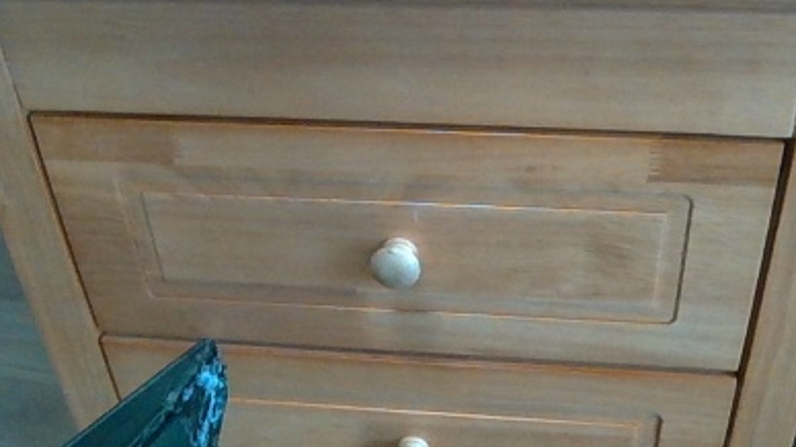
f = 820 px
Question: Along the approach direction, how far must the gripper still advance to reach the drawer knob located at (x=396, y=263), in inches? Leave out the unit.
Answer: 10.0

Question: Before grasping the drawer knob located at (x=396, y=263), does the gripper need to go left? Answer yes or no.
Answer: yes

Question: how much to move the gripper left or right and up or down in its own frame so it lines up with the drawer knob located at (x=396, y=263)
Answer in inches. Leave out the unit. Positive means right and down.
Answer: -1.9, 6.8

